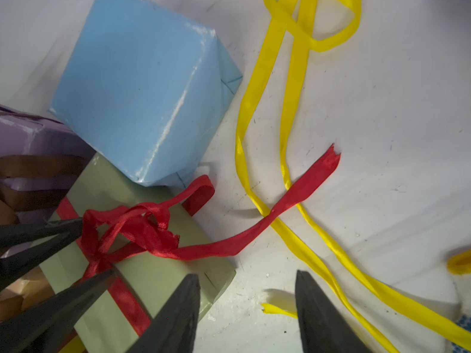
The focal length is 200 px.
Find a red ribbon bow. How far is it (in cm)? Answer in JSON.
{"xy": [154, 229], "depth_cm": 16.4}
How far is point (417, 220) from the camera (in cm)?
18.5
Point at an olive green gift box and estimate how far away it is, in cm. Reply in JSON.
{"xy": [154, 273], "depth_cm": 17.3}
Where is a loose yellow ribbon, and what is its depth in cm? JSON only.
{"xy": [289, 106], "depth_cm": 21.0}
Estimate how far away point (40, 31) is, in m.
0.311
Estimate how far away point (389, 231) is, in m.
0.190
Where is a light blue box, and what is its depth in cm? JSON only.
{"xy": [147, 86], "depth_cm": 16.7}
